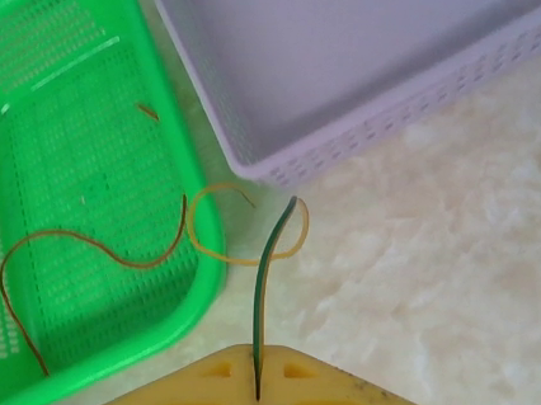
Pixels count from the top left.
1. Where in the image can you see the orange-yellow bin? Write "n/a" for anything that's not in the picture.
n/a
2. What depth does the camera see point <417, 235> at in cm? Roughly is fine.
37
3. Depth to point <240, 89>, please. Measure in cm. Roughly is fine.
45
